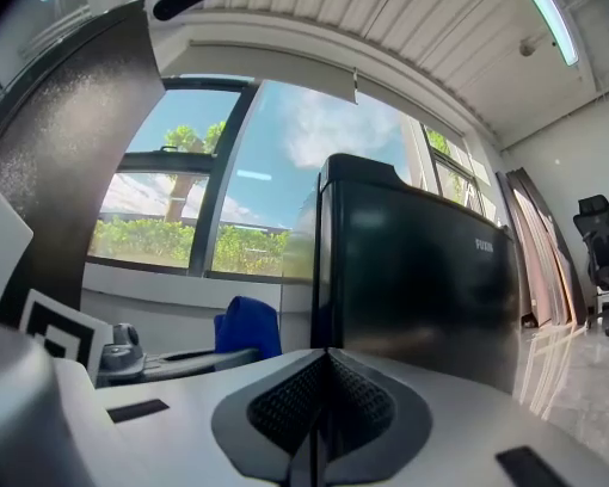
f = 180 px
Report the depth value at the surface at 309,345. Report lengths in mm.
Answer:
142 mm.
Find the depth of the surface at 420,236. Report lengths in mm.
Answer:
148 mm.
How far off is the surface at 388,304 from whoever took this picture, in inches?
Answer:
5.0 in.
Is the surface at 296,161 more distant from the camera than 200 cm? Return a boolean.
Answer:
False
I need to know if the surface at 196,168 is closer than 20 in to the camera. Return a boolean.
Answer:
False
